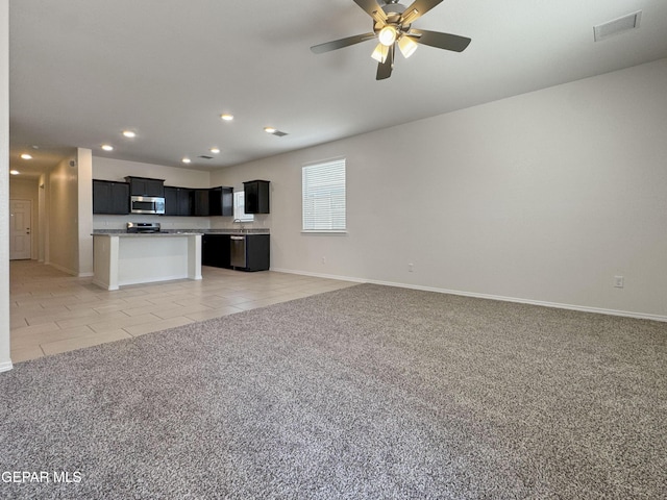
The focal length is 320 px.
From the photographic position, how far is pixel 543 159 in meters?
3.94

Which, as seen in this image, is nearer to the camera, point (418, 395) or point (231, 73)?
point (418, 395)

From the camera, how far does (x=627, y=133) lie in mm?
3451

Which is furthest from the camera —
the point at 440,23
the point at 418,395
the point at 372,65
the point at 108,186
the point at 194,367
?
the point at 108,186

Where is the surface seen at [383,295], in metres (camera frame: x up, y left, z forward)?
(-0.66, -0.72, 4.62)

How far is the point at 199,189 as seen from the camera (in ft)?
29.0

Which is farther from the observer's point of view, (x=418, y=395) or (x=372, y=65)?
(x=372, y=65)

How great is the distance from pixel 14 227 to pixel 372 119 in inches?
459

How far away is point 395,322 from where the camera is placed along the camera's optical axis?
10.7 feet

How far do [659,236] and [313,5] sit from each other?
4.07 m

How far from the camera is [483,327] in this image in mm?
3117

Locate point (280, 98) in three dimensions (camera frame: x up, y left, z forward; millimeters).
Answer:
(1982, 688, 4164)

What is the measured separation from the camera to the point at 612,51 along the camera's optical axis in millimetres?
3102

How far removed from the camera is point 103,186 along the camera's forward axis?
7059mm

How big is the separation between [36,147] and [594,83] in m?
9.33

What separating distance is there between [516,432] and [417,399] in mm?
485

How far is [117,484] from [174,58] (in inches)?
139

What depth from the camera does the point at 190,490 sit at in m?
1.14

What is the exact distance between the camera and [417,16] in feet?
7.30

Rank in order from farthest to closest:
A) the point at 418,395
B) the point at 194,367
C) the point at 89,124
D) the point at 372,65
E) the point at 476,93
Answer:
the point at 89,124, the point at 476,93, the point at 372,65, the point at 194,367, the point at 418,395

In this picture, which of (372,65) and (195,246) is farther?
(195,246)

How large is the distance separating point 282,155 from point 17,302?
5.02 metres

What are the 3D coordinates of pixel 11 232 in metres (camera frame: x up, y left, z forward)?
(0.52, 9.69, 9.60)
